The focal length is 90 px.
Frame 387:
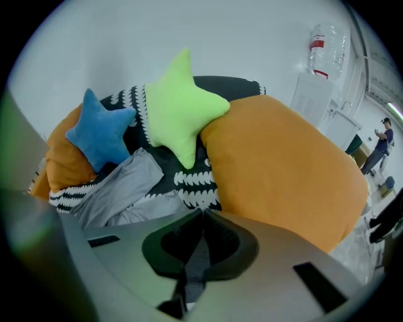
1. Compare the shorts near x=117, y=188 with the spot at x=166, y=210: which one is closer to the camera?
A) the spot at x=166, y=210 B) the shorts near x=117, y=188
A
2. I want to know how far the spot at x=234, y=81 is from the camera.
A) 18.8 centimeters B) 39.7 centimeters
B
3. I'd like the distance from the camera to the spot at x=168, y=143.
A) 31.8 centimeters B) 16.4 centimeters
A
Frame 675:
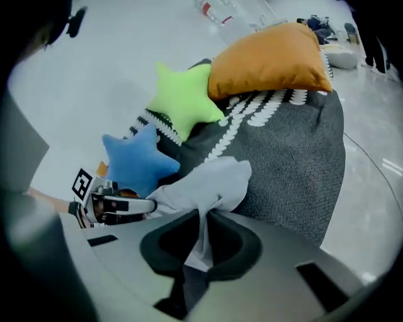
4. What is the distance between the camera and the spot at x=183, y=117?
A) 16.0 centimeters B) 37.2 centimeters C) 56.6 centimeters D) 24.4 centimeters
B
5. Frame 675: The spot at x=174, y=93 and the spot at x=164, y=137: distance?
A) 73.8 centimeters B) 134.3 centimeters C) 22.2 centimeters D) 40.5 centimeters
C
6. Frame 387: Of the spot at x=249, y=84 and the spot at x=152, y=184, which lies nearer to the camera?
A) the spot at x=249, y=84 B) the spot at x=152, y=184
B
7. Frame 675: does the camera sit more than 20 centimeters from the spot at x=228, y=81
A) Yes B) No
A
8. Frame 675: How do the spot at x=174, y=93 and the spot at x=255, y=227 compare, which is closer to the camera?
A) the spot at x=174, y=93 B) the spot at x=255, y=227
B
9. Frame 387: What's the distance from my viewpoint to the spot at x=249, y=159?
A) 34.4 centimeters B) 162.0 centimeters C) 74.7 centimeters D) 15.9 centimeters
D
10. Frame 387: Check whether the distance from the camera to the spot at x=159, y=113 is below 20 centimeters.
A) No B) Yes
A
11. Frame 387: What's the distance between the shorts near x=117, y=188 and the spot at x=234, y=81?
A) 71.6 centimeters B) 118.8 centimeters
A
